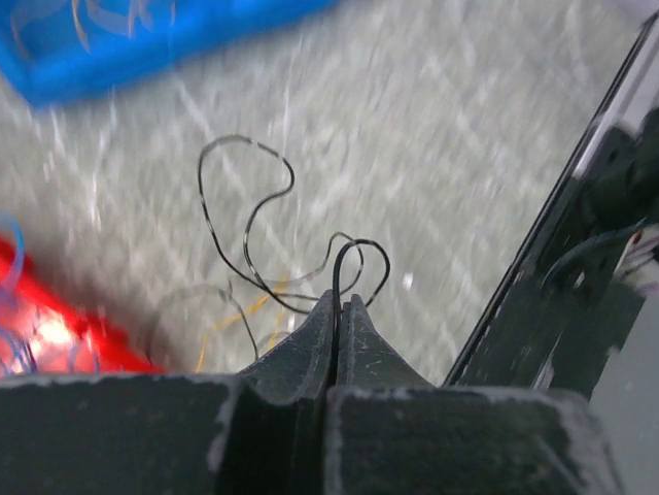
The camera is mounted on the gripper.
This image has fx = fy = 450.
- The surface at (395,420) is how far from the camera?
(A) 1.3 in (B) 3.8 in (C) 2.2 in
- A
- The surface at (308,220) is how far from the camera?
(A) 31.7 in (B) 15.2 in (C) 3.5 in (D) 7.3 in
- B
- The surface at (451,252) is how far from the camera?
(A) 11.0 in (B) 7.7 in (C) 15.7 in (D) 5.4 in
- C
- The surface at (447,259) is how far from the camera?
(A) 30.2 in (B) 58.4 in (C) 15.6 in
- C
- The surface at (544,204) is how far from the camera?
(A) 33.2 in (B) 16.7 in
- B
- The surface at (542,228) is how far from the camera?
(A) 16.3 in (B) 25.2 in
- A
